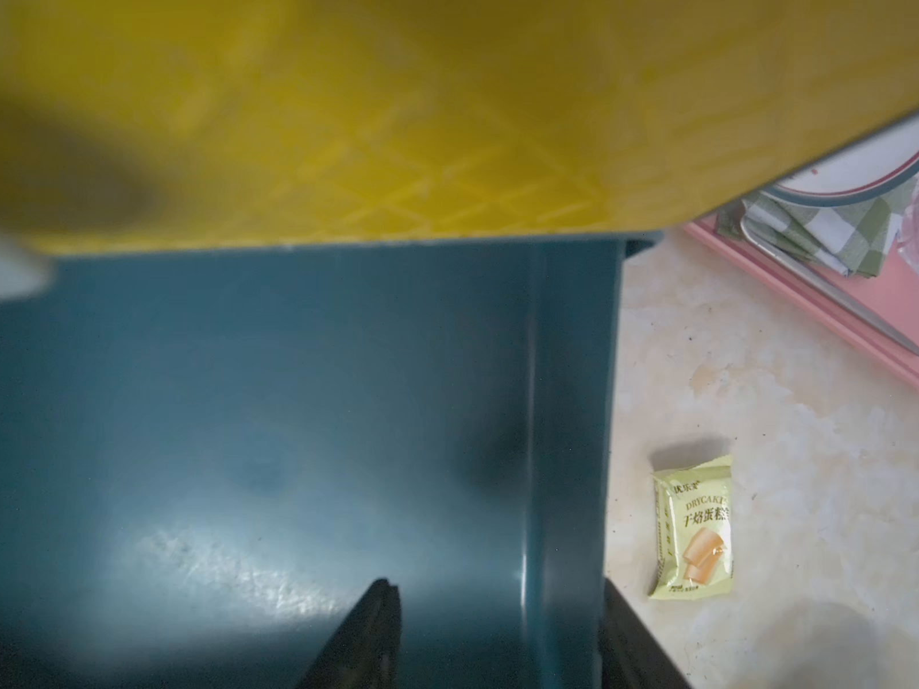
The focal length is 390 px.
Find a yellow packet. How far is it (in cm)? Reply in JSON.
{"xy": [693, 527], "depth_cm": 22.7}
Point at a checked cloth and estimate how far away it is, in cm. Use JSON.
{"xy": [825, 229], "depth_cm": 21.9}
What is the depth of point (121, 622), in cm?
12.7
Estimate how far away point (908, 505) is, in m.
0.267
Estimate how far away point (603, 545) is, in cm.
7.8
